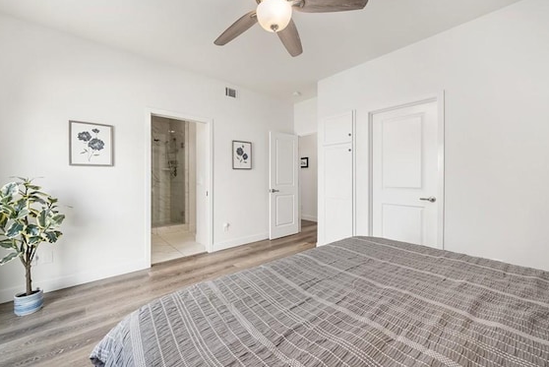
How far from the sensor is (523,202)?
2019 millimetres

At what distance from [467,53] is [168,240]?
190 inches

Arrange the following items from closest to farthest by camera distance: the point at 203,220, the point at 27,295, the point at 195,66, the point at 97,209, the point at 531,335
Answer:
the point at 531,335
the point at 27,295
the point at 97,209
the point at 195,66
the point at 203,220

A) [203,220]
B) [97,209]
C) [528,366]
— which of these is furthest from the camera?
[203,220]

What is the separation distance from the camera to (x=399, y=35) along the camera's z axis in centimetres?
248

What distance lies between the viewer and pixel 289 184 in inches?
176

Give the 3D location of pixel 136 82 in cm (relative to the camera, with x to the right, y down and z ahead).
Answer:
(-168, -123, 281)

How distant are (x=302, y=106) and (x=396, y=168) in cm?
235

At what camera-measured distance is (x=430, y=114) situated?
2.61 m

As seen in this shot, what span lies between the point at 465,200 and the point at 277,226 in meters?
2.75

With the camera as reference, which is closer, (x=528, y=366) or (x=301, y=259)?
(x=528, y=366)

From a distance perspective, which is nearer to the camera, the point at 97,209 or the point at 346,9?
the point at 346,9

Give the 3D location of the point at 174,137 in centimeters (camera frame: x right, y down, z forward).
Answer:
(-231, -107, 535)

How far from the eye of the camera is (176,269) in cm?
289

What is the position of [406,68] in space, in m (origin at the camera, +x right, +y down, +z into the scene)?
(1.51, -1.32, 2.70)

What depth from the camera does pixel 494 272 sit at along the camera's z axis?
1.22 m

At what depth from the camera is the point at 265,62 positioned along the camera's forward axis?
9.74 ft

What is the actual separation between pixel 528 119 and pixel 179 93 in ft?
12.1

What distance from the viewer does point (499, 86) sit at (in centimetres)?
212

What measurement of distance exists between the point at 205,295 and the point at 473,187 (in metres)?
2.59

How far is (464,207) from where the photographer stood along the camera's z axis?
2.33 m

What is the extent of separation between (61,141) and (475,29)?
4.21 meters

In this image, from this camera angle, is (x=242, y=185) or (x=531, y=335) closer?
(x=531, y=335)
